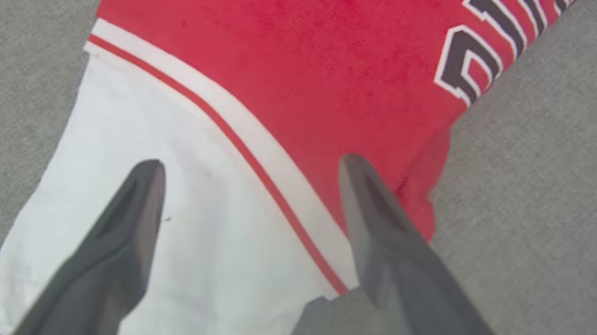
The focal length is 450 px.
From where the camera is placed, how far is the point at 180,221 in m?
0.184

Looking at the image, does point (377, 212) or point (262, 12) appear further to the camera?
point (262, 12)

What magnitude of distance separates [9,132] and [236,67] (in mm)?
112

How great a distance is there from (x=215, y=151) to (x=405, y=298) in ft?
0.420

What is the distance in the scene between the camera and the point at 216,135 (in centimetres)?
18.7

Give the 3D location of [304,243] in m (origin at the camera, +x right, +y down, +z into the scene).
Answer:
(0.002, 0.029, 0.175)

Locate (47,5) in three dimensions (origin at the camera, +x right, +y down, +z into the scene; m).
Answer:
(-0.130, -0.084, 0.220)

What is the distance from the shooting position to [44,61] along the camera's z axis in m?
0.210

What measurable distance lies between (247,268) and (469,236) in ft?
0.300

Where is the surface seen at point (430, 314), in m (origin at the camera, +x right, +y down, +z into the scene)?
(0.020, 0.022, 0.069)

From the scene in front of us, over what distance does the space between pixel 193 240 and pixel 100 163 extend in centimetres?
5.4

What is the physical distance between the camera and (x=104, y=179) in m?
0.189

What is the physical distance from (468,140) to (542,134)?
3.3cm

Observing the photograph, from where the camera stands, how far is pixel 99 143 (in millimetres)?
194

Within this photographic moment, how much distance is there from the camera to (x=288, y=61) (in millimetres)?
184

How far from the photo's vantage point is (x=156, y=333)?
174 millimetres

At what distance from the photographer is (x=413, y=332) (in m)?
0.069

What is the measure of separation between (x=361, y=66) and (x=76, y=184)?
13.1 cm

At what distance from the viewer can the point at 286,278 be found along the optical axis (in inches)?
6.92

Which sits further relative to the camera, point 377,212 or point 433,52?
point 433,52
